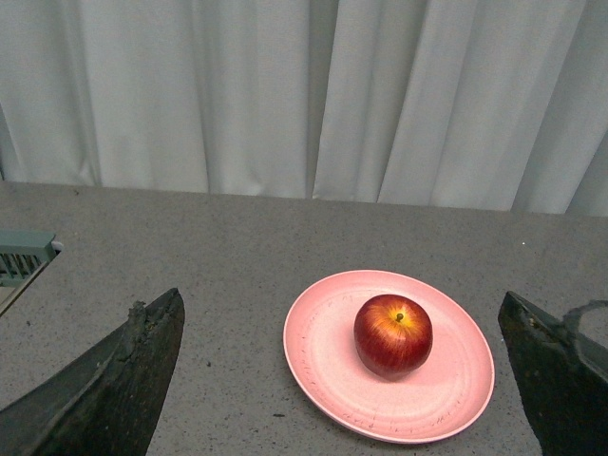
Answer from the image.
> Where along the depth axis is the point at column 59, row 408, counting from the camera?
The point at column 59, row 408 sits about 6.0 centimetres away.
